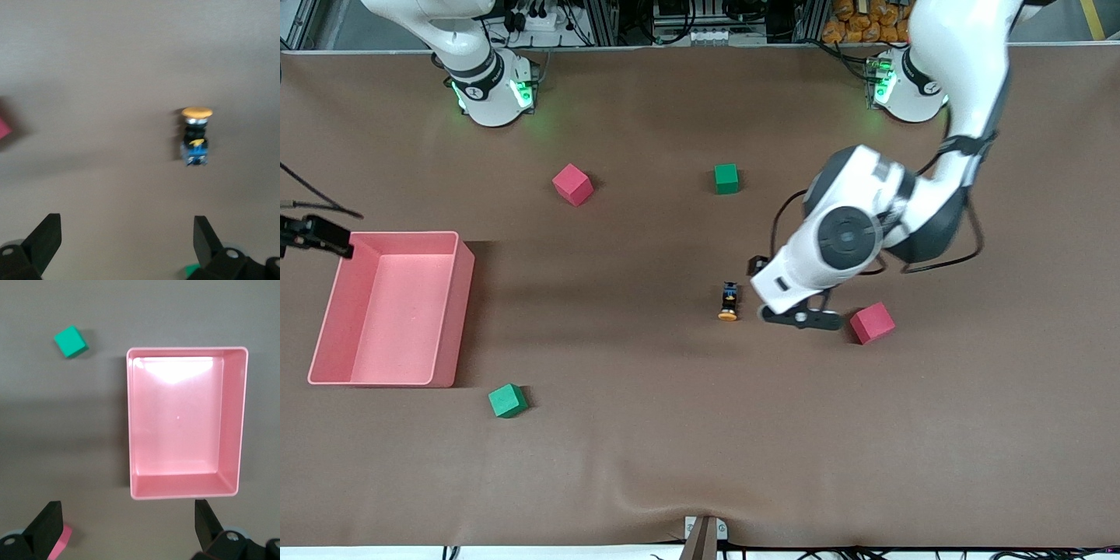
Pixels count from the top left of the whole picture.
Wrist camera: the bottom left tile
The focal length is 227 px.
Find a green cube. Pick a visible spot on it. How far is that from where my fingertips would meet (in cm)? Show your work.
Where the fingertips would meet: at (128, 503), depth ~ 16.4 cm
Green cube: at (68, 341), depth ~ 47.1 cm
Ahead = object depth - fingertip depth = 47.1 - 16.4 = 30.7 cm
Right of the fingertips ~ -14.6 cm
Down from the fingertips ~ -22.6 cm
Distance = sqrt(ahead**2 + right**2 + down**2) = sqrt(30.7**2 + (-14.6)**2 + (-22.6)**2) = 40.8 cm
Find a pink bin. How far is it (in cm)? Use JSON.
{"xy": [184, 423], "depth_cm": 56.8}
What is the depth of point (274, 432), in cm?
58.3
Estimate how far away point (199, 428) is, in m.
0.572
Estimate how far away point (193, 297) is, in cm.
50.8
